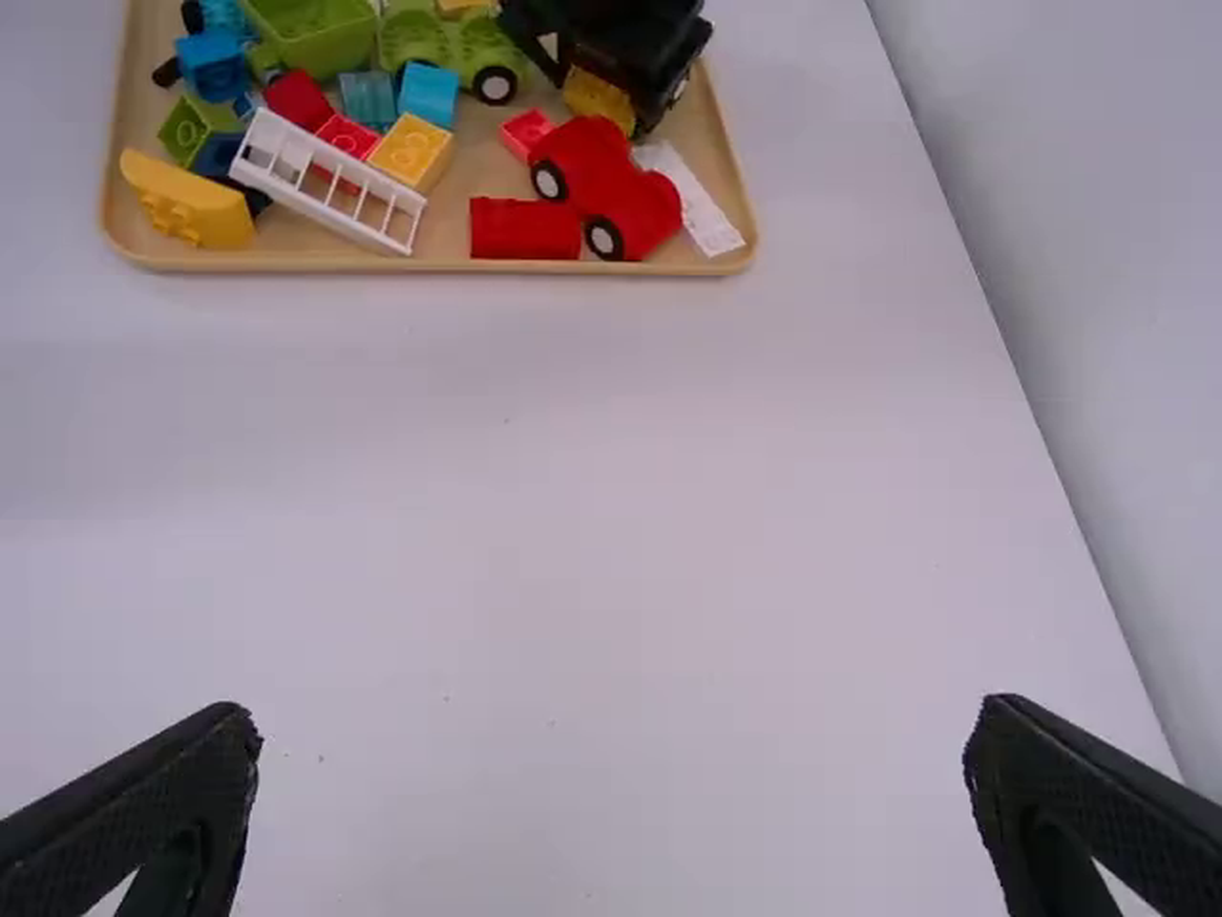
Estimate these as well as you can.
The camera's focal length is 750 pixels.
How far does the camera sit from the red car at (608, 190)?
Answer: approximately 44.8 cm
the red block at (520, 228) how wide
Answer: approximately 3.4 cm
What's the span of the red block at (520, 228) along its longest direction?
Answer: approximately 6.3 cm
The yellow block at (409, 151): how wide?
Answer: approximately 3.6 cm
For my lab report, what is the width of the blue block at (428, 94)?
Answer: approximately 3.4 cm
